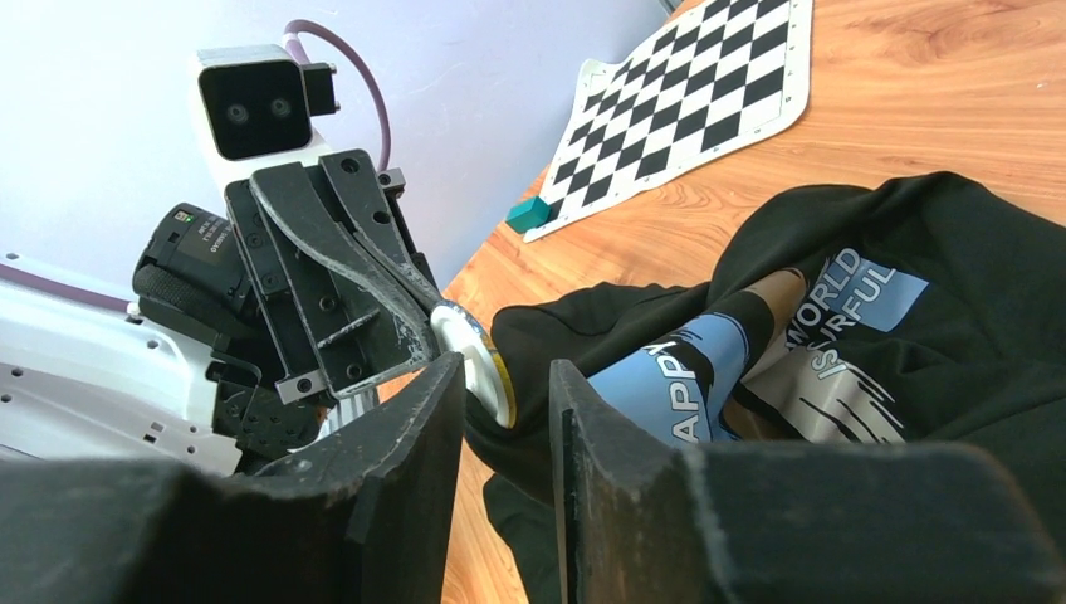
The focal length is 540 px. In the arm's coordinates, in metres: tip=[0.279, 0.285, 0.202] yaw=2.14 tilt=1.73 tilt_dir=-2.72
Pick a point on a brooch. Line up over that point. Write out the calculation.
Brooch: at (475, 357)
Spot straight below the gripper: (507, 365)
Offset right in the image ~ -0.006 m
Offset up in the image ~ 0.003 m
Image right, in the arm's axes = (cos(yaw), sin(yaw)) = (cos(2.14), sin(2.14)) = (-0.539, 0.842)
Image up, in the arm's axes = (-sin(yaw), cos(yaw)) = (-0.842, -0.539)
Move = offset right * image right + offset up * image up = -0.006 * (-0.539, 0.842) + 0.003 * (-0.842, -0.539) = (0.001, -0.007) m
New position = tip + move = (0.279, 0.285) + (0.001, -0.007) = (0.280, 0.278) m
Distance to move = sqrt(0.001**2 + (-0.007)**2) = 0.007 m
Lined up before moving (within 0.02 m)? 0.007 < 0.02, so yes
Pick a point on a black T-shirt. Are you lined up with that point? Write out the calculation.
Black T-shirt: at (956, 290)
Spot straight below the gripper: (507, 365)
Offset right in the image ~ 0.118 m
Offset up in the image ~ 0.090 m
Image right, in the arm's axes = (cos(yaw), sin(yaw)) = (cos(2.14), sin(2.14)) = (-0.539, 0.842)
Image up, in the arm's axes = (-sin(yaw), cos(yaw)) = (-0.842, -0.539)
Move = offset right * image right + offset up * image up = 0.118 * (-0.539, 0.842) + 0.090 * (-0.842, -0.539) = (-0.139, 0.051) m
New position = tip + move = (0.279, 0.285) + (-0.139, 0.051) = (0.140, 0.336) m
Distance to move = sqrt((-0.139)**2 + 0.051**2) = 0.148 m
Lined up (within 0.02 m)? 0.148 >= 0.02, so no
